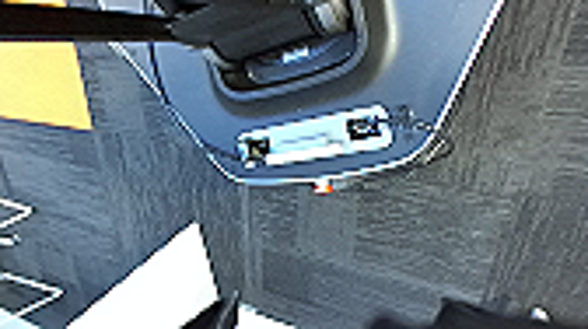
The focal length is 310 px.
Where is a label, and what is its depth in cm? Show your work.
Location: (309, 141)
Opposite edges: (238, 150), (390, 125)
Apparent size = sqrt((390 - 238)^2 + (150 - 125)^2) = 154 px
Real size ≈ 21.9 cm
Depth = focal length * real size / apparent size = 310 * 21.9 / 154 = 44.1 cm
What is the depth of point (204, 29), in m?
0.305
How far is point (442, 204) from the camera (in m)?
0.658
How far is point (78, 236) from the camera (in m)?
1.253
